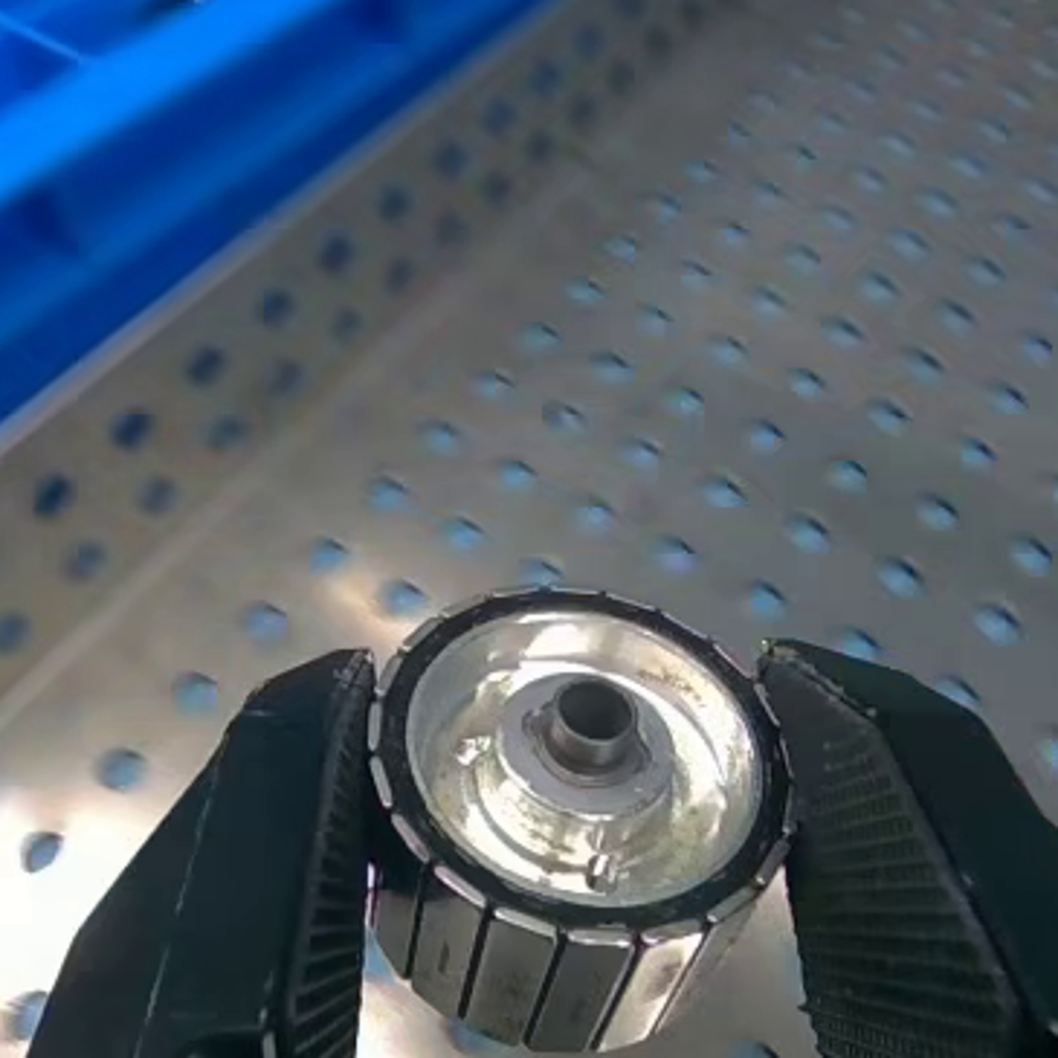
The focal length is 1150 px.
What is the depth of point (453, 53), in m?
0.242
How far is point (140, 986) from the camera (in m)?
0.062
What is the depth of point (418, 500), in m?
0.210
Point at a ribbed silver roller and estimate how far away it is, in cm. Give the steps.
Location: (575, 755)
Opposite edges: (576, 592), (584, 1047)
Span in the image = √((584 − 576)² + (1047 − 592)²) = 455 px
True span ≈ 3.6 cm
Depth = focal length × true span / span in the image = 1150 × 3.6 / 455 = 9.1 cm
